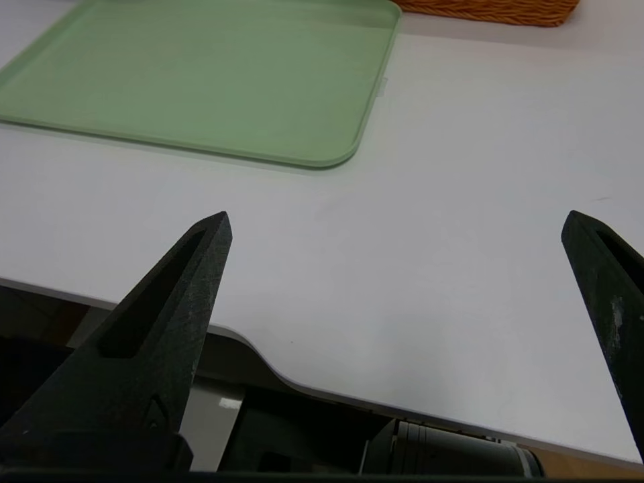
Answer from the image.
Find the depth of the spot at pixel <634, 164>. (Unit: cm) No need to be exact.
Looks like 34 cm.
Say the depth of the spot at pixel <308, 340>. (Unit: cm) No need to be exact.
Estimated at 28 cm.
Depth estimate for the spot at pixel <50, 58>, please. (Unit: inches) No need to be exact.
19 in or so.
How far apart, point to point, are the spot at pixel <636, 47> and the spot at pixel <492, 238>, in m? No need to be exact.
I get 0.31 m.
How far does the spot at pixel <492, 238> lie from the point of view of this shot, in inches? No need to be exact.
Somewhere near 12 in.
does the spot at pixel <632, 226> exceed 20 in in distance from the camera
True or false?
False.
